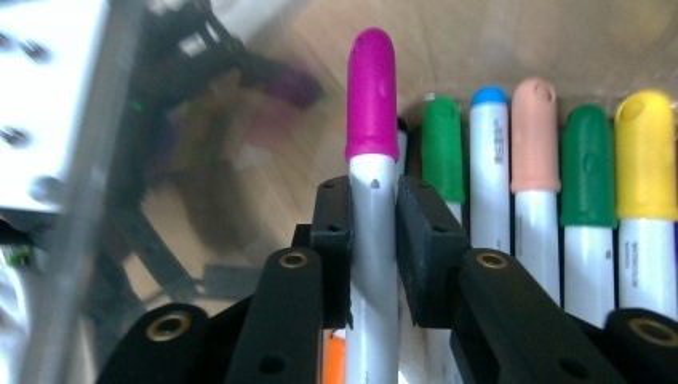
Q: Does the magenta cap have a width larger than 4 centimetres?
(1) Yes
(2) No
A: (2) No
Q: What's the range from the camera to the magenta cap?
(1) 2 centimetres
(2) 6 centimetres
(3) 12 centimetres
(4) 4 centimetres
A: (3) 12 centimetres
